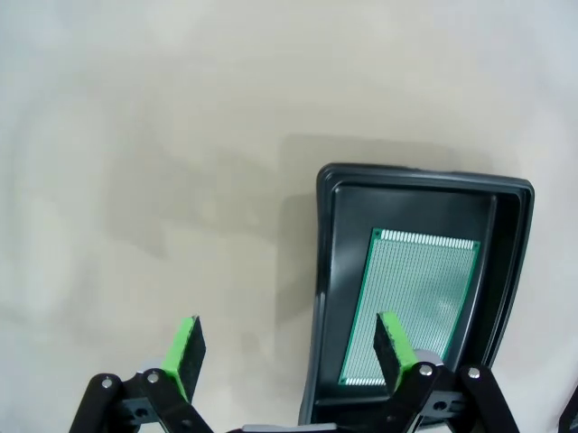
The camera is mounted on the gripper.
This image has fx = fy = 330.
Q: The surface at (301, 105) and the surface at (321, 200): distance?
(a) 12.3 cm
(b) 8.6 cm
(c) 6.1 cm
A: c
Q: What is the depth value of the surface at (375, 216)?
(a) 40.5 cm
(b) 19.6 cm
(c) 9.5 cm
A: b
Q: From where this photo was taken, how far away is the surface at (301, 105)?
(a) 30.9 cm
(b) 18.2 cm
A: b
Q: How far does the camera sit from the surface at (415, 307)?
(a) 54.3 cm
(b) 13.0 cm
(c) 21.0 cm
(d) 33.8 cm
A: c
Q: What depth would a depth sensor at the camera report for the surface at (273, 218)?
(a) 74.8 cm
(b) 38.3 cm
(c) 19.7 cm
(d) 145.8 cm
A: c
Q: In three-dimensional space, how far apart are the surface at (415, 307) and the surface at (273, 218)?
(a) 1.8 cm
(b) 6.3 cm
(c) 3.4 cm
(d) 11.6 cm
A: d
